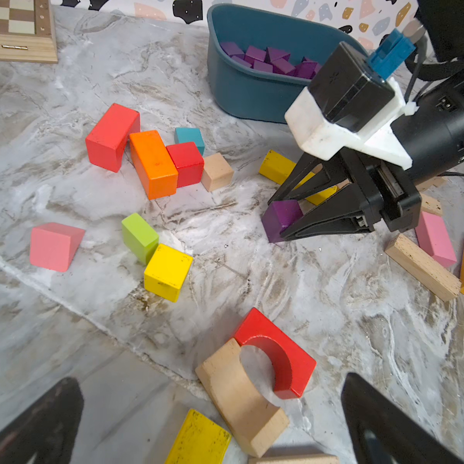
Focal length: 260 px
1. To aim the TCP right at the storage bin at 246,93, is that up or down in the image?
up
2. left or right for the tan arch at 236,393
right
3. Along the direction of approach, how far does the tan arch at 236,393 lie ahead of the tips?
5.5 cm
4. How far off are the gripper fingertips from the red arch at 283,360?
11.3 cm
5. I need the approach-axis distance from the fingertips to the storage bin at 246,93.
30.0 cm
6. Does aligning the hand with the storage bin at 246,93 involve moving right? Answer yes or no.
yes
